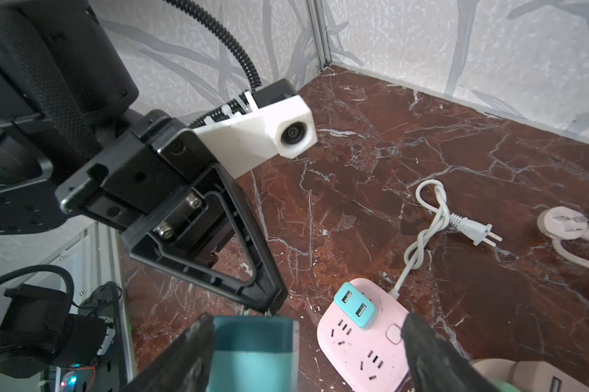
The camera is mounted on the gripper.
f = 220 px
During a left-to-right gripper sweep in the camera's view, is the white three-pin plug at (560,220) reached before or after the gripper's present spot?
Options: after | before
after
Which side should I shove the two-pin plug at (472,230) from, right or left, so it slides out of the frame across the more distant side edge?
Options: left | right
right
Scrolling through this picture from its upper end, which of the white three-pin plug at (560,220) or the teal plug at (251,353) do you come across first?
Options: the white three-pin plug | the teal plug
the white three-pin plug
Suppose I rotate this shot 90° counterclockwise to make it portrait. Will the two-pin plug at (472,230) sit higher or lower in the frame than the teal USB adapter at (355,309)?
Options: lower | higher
higher
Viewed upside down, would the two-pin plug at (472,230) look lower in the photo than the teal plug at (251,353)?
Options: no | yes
yes
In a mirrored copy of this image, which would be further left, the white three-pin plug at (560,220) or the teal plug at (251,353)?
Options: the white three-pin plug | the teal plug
the white three-pin plug
